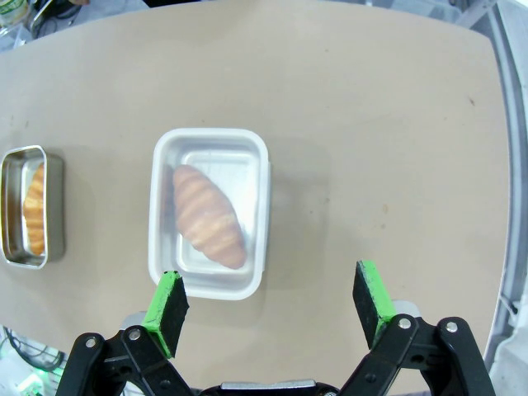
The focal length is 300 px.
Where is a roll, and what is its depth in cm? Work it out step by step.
Position in the image: (208, 216)
Opposite edges: (173, 182), (244, 260)
Size in pixels = sqrt((244 - 173)^2 + (260 - 182)^2) = 105 px
Real size ≈ 13.2 cm
Distance from the camera = focal length * real size / size in pixels = 300 * 13.2 / 105 = 37.7 cm
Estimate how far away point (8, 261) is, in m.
0.345
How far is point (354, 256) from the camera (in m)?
0.381
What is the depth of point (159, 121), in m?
0.391
